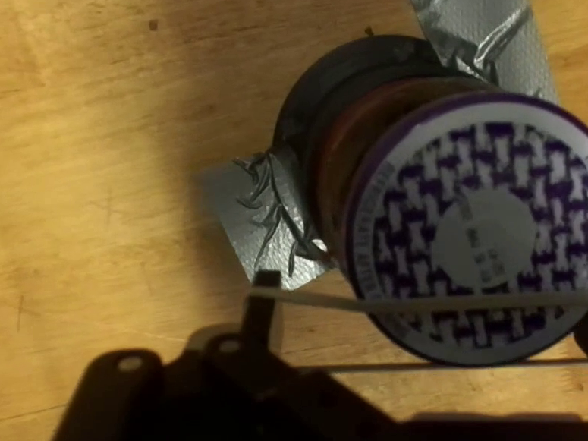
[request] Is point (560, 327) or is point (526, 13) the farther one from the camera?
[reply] Point (526, 13).
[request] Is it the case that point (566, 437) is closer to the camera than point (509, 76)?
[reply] Yes.
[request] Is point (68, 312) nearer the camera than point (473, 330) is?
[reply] No.
